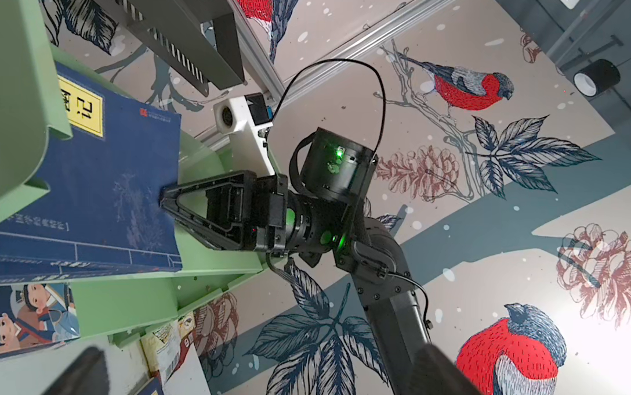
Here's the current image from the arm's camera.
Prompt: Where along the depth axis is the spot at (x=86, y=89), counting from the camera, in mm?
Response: I'd say 252 millimeters.

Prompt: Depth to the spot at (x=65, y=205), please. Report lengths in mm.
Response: The camera is 216 millimeters from the spot at (x=65, y=205).

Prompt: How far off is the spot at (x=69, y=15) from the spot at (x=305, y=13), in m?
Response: 0.436 meters or so.

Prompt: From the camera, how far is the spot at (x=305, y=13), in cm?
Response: Estimated at 74.8 centimeters.

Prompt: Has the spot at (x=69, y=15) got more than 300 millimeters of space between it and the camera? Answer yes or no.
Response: Yes

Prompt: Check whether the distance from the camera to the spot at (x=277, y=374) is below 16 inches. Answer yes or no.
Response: No

